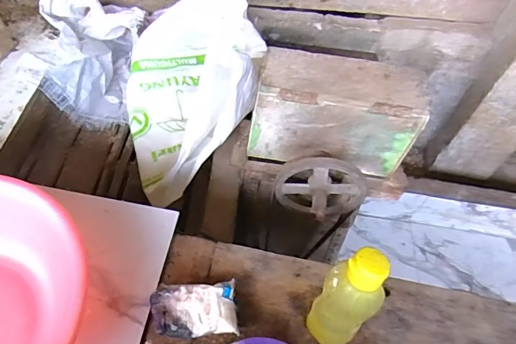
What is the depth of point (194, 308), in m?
0.642
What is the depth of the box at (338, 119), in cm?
100.6
